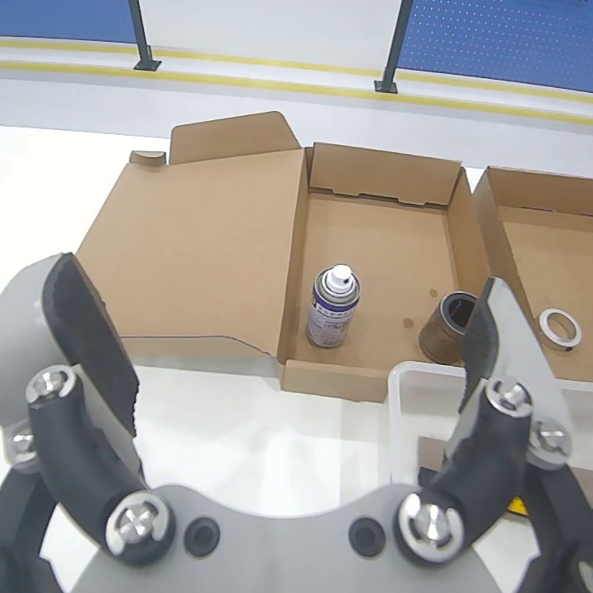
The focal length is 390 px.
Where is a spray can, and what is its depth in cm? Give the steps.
Position in the image: (337, 291)
Opposite edges: (311, 302), (355, 309)
Apparent size = √((355 - 311)² + (309 - 302)²) = 45 px
Physical size ≈ 4.1 cm
Depth = focal length × physical size / apparent size = 390 × 4.1 / 45 = 35.5 cm
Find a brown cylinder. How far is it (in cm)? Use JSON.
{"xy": [443, 331], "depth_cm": 38.5}
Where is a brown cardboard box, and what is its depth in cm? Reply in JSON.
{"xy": [206, 249], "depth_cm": 44.9}
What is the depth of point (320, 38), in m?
2.257
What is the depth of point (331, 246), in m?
0.515
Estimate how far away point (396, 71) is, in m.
2.396
